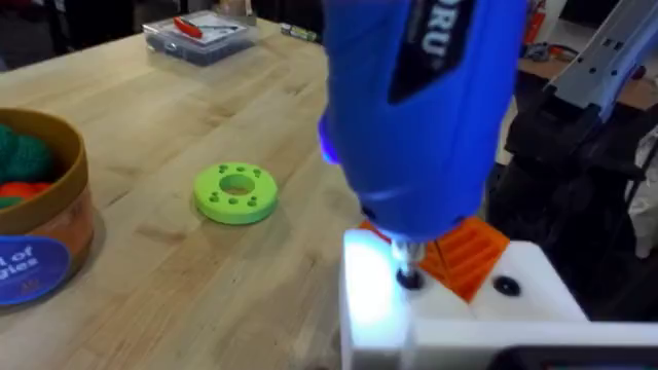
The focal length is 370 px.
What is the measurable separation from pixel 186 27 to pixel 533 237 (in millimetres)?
656

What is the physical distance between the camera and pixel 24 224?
23.6 cm

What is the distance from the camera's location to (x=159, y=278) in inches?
12.56

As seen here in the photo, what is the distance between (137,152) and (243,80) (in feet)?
0.91

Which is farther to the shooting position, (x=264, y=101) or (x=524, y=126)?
(x=264, y=101)

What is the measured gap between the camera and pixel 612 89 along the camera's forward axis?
1.232 feet

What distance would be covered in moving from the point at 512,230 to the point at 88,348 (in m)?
0.43

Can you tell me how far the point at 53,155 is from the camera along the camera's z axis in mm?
311

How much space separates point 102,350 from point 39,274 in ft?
0.23

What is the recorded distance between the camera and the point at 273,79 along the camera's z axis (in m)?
0.70

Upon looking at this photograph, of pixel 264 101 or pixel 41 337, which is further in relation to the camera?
pixel 264 101

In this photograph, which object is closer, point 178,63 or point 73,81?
point 73,81

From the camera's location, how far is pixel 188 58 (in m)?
0.68

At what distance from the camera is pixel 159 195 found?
0.40 meters

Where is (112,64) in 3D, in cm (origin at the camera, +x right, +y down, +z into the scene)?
(-35.6, -20.8, 62.4)

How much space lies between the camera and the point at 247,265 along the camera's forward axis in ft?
1.13

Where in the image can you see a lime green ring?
[235, 192]

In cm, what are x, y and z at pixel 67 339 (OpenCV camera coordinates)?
(-18.4, 10.7, 26.6)
